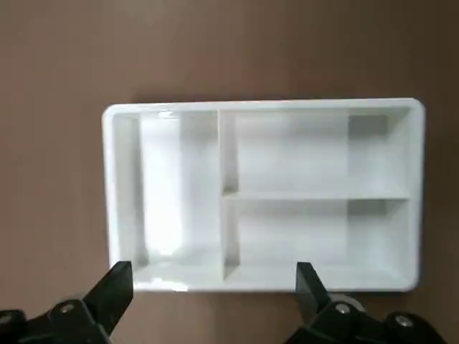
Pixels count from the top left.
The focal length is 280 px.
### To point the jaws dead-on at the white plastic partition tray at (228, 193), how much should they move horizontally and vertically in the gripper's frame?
It's 0.5 centimetres right and 2.5 centimetres up.

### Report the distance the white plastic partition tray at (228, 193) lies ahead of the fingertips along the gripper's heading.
The white plastic partition tray at (228, 193): 8.8 centimetres.

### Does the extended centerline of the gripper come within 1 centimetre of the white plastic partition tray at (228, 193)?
No

